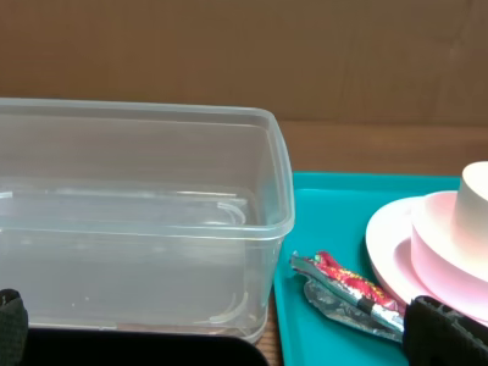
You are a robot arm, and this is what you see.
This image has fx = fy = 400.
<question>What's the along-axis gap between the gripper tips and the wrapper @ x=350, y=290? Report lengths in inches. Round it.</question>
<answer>6 in</answer>
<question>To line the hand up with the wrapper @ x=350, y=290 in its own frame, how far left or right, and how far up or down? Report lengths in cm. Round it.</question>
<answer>right by 9 cm and down by 13 cm</answer>
